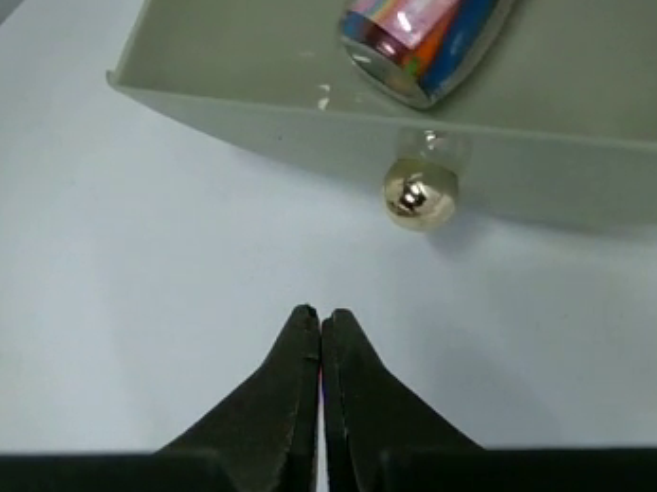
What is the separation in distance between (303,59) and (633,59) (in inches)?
4.74

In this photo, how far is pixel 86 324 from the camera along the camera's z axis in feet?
1.17

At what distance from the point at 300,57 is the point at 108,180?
0.14 meters

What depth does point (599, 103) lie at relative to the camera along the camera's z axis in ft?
0.83

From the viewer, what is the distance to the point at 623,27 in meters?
0.26

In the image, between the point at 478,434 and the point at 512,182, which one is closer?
the point at 512,182

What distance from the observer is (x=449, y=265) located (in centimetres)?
27.0

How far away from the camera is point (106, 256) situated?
0.36m

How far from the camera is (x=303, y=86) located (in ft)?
0.95

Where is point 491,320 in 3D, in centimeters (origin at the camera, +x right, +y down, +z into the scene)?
(5.6, 2.5, 25.5)

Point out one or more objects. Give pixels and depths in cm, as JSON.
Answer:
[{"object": "drawer", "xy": [512, 163], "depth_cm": 19.2}]

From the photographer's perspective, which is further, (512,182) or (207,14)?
(207,14)

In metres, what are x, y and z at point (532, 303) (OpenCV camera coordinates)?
(0.068, 0.019, 0.250)

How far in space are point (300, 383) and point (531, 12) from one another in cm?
21.9

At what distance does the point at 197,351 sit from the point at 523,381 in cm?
13.9

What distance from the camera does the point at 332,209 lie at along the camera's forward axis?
30.4 cm

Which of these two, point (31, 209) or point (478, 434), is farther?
point (31, 209)

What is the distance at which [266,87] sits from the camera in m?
0.28
